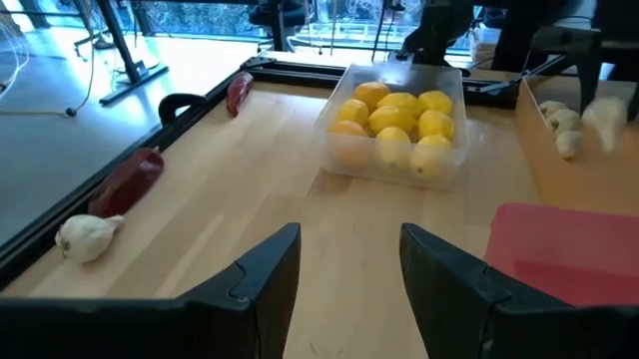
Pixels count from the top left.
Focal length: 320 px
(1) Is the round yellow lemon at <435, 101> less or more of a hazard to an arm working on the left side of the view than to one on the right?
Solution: less
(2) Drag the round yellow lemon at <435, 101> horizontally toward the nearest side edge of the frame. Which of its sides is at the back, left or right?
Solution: left
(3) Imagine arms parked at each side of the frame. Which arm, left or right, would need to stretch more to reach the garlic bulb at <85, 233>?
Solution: right
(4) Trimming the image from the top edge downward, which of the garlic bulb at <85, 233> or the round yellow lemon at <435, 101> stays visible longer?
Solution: the garlic bulb
